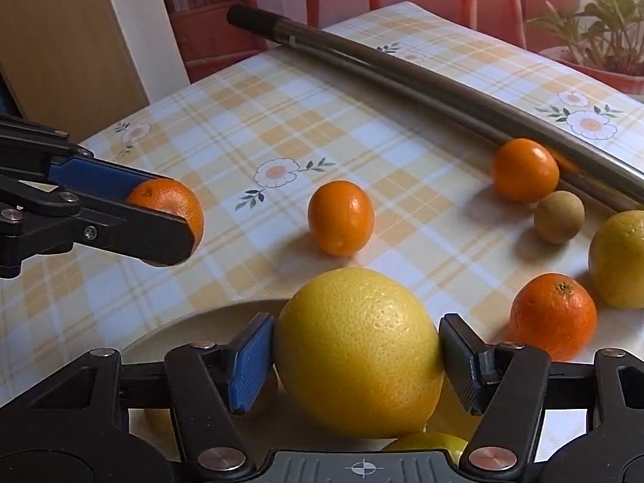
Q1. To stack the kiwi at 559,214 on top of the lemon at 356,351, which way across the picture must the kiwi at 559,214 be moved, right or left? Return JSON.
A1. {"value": "left"}

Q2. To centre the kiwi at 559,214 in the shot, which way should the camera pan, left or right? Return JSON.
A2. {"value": "right"}

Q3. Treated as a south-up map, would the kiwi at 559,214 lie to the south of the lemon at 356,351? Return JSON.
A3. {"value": "yes"}

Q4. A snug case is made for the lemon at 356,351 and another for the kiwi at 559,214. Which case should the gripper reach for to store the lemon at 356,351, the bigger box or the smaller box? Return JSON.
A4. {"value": "the bigger box"}

